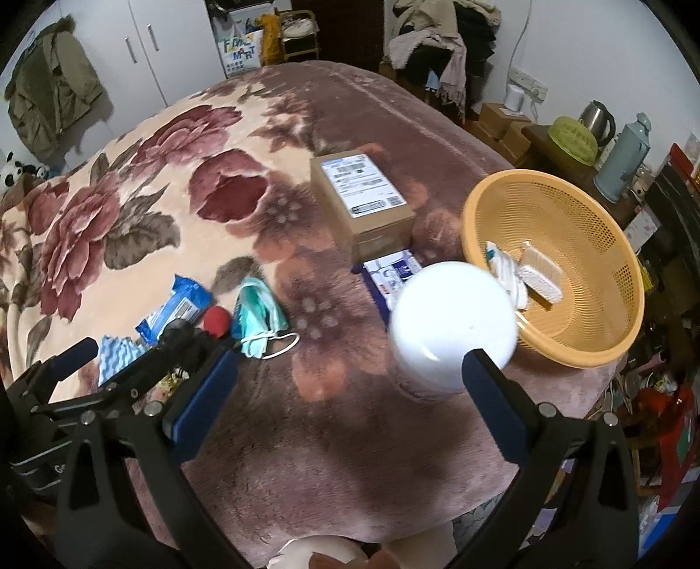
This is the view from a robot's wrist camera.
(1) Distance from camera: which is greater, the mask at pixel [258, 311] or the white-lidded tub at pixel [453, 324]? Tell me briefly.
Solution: My answer is the mask.
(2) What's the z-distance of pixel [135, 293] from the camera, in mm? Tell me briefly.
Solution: Somewhere near 370 mm.
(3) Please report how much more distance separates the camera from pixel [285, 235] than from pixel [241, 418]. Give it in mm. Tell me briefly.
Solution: Looks like 117 mm.
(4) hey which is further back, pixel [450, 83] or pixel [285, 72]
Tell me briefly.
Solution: Looks like pixel [450, 83].
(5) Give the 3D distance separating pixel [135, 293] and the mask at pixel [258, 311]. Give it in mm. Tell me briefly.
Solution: Best guess: 281 mm.
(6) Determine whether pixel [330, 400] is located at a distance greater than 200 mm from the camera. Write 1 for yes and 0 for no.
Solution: 1
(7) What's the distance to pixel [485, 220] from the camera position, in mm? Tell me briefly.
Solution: Its depth is about 317 mm.
